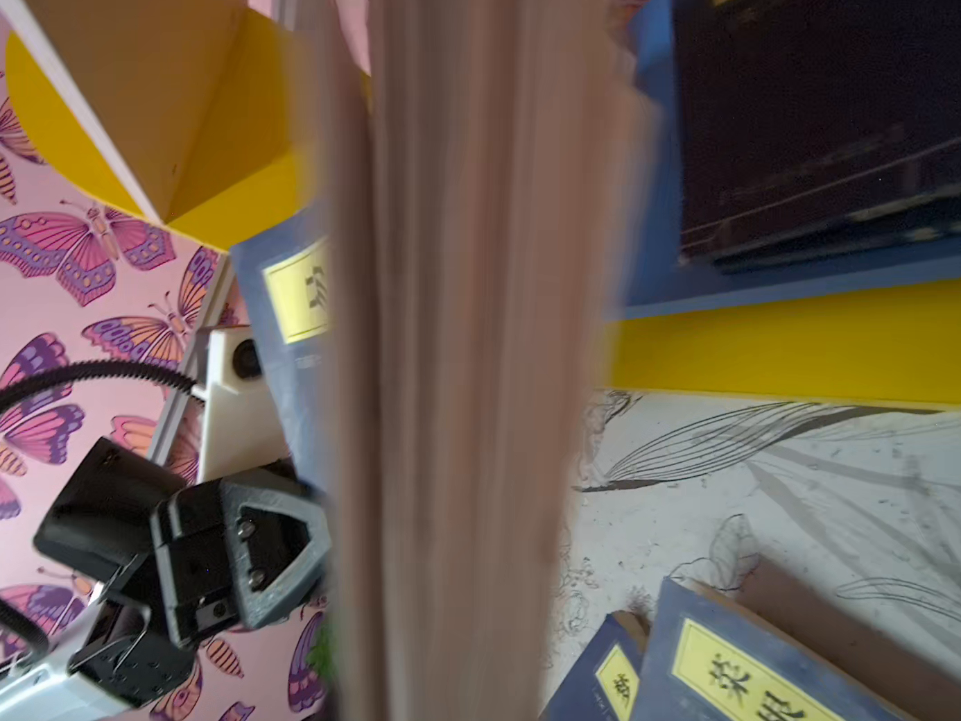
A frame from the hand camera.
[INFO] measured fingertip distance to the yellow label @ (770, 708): 0.228 metres
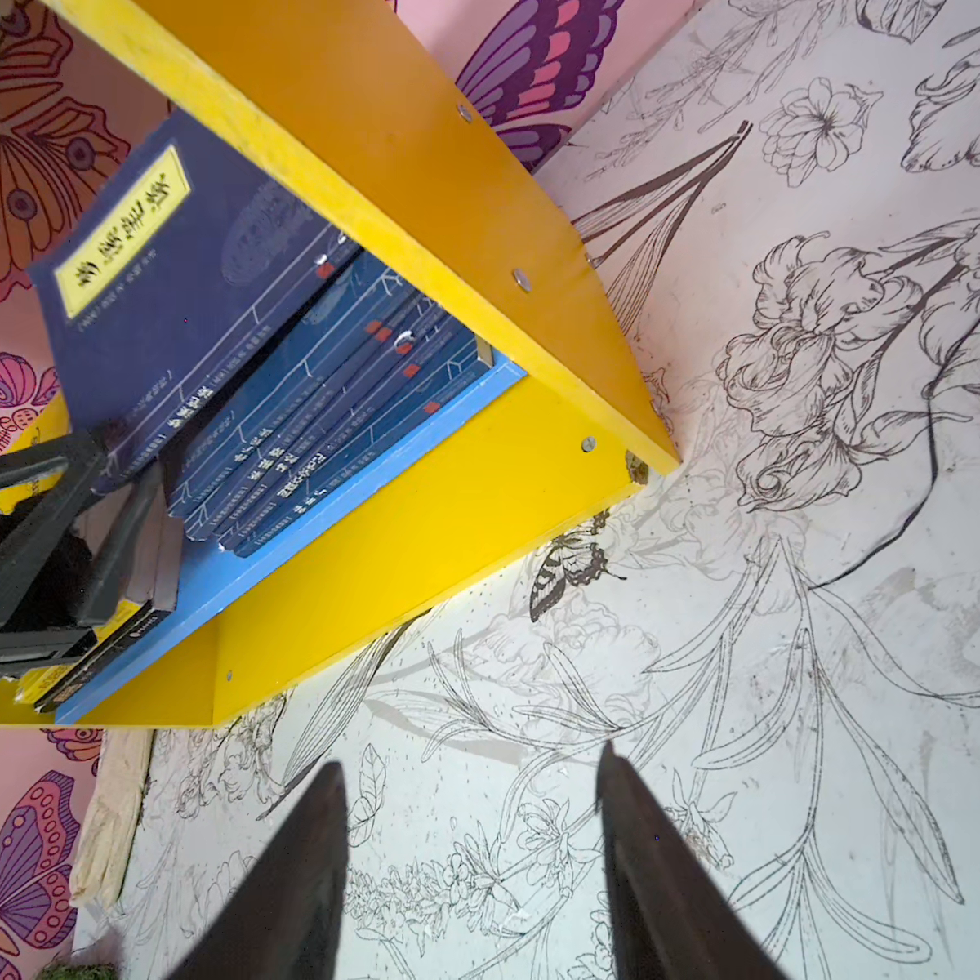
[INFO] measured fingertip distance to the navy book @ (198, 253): 0.233 metres
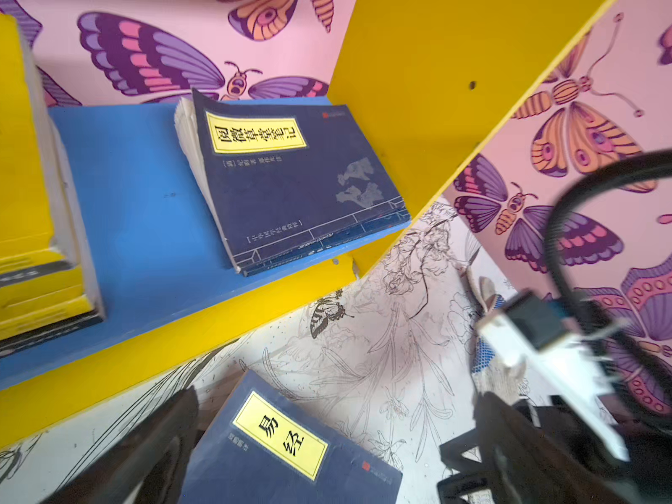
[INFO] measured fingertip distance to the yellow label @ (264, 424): 0.223 metres
